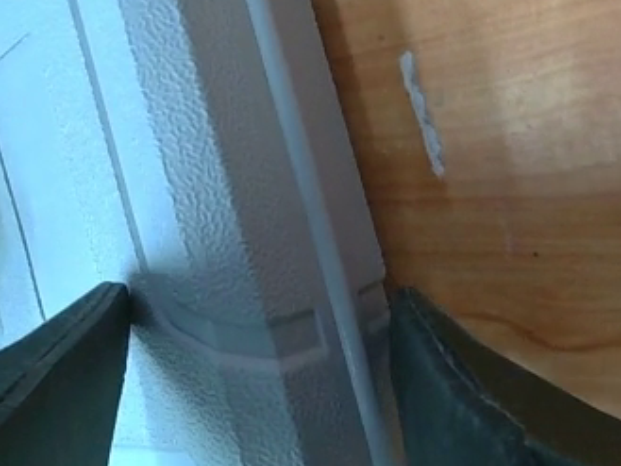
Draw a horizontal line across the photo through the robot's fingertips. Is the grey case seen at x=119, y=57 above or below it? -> above
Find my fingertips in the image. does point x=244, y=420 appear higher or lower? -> lower
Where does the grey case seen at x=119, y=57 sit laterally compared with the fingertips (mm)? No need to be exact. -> 26 millimetres left
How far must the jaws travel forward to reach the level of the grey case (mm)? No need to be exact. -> 28 millimetres
